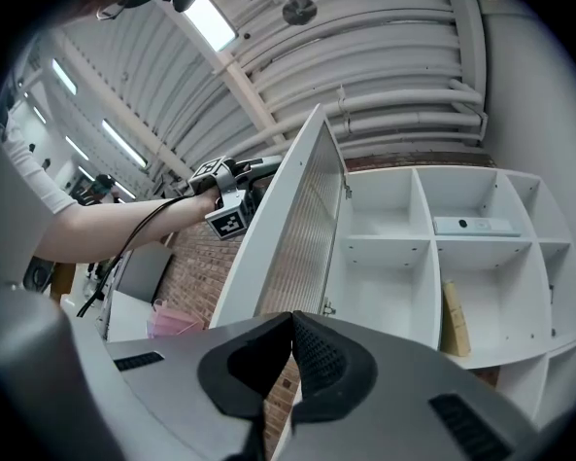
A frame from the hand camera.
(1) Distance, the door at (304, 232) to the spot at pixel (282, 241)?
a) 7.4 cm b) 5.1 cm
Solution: a)
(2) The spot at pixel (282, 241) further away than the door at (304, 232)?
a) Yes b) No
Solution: b)
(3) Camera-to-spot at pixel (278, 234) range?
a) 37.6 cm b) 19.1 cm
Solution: b)
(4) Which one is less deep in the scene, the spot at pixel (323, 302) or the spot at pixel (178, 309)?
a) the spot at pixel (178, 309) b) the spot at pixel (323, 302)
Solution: b)
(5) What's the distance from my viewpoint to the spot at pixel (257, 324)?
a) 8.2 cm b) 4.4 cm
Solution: a)
